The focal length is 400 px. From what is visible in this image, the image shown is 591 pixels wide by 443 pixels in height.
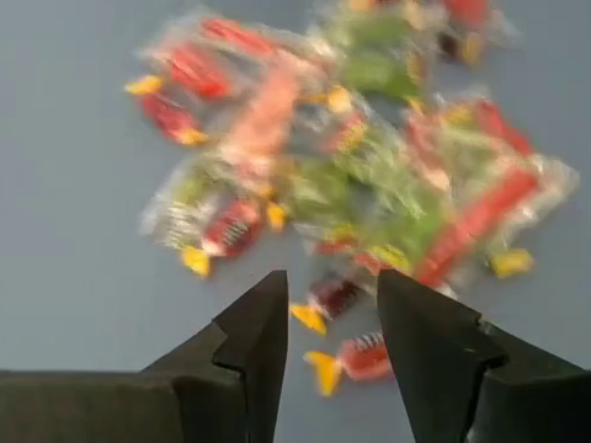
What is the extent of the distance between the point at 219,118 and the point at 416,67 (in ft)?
0.380

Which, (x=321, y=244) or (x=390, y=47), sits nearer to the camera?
(x=321, y=244)

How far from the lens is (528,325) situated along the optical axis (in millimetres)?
183

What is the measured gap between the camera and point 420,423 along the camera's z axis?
80mm

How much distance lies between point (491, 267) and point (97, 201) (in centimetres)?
19.7

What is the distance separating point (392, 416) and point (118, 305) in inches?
5.18

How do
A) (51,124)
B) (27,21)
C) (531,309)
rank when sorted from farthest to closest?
(27,21) → (51,124) → (531,309)

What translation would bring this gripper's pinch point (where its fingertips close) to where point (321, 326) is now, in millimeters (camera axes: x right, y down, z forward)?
(2, 28, 71)

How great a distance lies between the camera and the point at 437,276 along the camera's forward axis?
0.601 feet

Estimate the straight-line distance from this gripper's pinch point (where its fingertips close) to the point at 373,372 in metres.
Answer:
0.081

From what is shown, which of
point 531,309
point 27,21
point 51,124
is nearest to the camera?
point 531,309

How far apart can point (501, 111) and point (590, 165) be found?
5.4cm

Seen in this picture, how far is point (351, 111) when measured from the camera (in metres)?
0.210

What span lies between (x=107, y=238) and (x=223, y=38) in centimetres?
13.6

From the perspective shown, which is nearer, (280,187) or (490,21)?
(280,187)

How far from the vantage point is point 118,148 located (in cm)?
21.3

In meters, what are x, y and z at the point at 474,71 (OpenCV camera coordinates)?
(0.105, -0.088, 0.234)

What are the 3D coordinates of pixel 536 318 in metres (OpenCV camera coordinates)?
(0.112, 0.045, 0.184)

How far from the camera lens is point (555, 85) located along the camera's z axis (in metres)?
0.232

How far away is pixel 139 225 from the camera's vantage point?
197 millimetres

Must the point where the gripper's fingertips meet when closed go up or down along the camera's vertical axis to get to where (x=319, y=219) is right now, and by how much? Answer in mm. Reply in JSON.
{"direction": "up", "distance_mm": 21}

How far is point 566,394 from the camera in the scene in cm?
4.2

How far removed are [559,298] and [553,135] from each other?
9.1cm

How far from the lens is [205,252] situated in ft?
0.615

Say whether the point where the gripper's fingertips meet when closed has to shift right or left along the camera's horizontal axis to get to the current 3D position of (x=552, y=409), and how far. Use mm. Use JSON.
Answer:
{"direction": "right", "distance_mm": 19}

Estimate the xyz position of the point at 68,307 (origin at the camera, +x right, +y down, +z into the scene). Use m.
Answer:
(-0.105, 0.040, 0.183)

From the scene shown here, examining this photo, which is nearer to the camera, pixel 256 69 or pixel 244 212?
pixel 244 212
